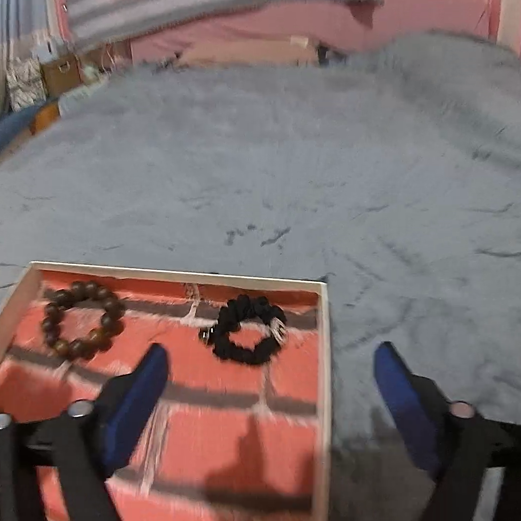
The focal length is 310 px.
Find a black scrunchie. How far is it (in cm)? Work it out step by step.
Pixel: (241, 308)
Endpoints: (221, 359), (272, 305)
Size in the image = √((272 - 221)² + (359 - 305)²) = 74 px
Real size ≈ 6.3 cm
Distance from the camera = focal length × real size / size in the image = 310 × 6.3 / 74 = 26.4 cm
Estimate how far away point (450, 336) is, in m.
0.252
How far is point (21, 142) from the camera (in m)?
1.297
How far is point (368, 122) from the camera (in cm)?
61.2
